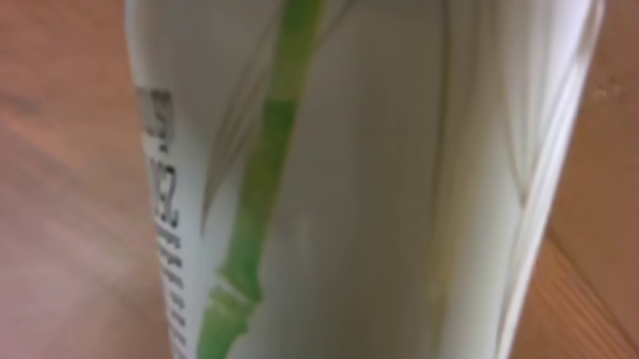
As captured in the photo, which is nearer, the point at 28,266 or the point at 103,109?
the point at 28,266

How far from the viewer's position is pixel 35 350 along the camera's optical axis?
241 millimetres

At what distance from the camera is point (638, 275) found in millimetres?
343

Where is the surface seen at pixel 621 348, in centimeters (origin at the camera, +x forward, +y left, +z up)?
(38.8, -29.1, -16.2)

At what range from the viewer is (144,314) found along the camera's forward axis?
26.2cm

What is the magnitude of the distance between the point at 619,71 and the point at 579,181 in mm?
104

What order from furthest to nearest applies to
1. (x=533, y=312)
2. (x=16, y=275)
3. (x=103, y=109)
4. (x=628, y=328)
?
(x=628, y=328), (x=533, y=312), (x=103, y=109), (x=16, y=275)

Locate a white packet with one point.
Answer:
(357,183)

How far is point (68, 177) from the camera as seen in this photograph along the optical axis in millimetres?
260

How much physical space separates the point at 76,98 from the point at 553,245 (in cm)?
40.7

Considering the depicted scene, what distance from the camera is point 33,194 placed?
253 millimetres

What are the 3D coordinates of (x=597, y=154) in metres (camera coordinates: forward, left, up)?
(0.299, -0.205, 0.018)

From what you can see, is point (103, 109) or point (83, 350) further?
point (103, 109)

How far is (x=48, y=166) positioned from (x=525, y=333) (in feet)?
1.271

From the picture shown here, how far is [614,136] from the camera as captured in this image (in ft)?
0.923

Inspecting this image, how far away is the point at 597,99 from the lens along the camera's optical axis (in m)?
0.273

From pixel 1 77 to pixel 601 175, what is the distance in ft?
1.365

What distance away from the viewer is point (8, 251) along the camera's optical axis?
0.801 feet
